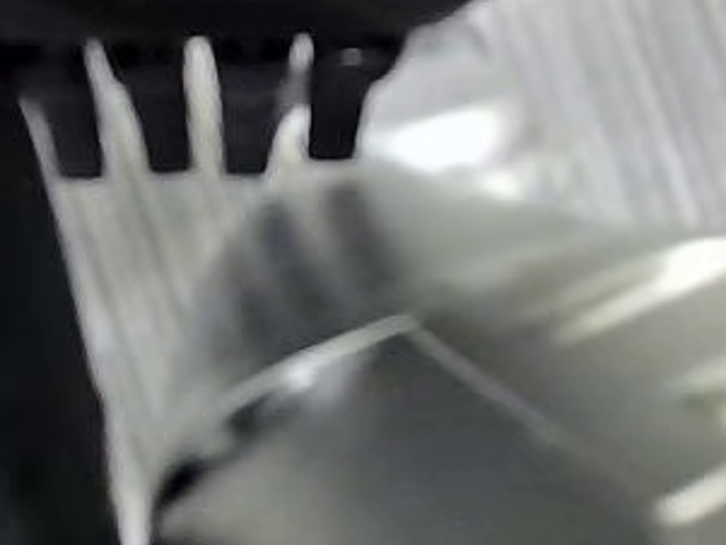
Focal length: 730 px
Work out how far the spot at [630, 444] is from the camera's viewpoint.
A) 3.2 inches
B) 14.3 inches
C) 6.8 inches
C
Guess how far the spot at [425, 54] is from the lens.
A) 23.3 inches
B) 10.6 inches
A
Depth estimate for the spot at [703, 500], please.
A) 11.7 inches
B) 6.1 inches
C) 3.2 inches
B
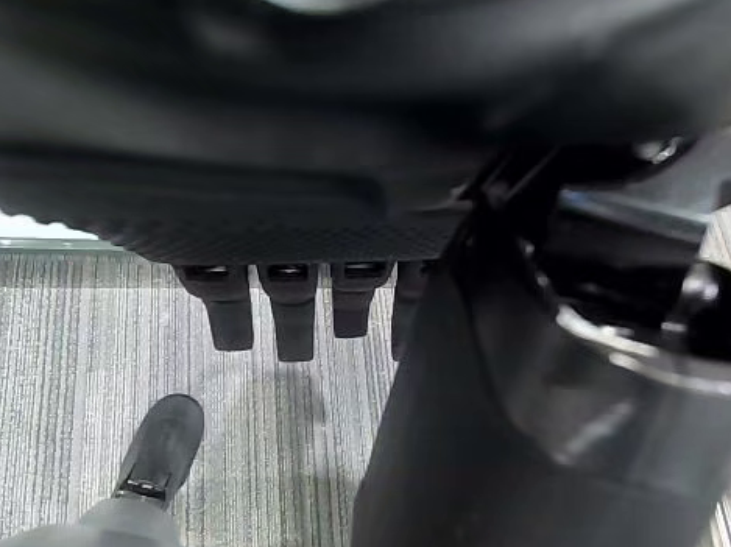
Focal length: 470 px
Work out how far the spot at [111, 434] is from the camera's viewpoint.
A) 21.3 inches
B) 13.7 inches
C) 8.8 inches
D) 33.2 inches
A
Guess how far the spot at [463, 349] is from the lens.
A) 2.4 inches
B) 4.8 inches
A
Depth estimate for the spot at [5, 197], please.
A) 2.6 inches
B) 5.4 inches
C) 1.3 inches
A
